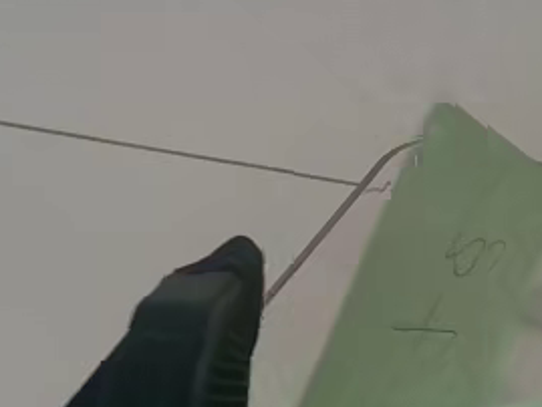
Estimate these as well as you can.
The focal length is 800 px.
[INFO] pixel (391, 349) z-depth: 16 centimeters
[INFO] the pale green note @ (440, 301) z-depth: 17 centimeters
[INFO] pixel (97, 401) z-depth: 7 centimeters
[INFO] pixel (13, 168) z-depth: 32 centimeters
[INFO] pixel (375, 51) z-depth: 34 centimeters
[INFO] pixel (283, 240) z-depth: 26 centimeters
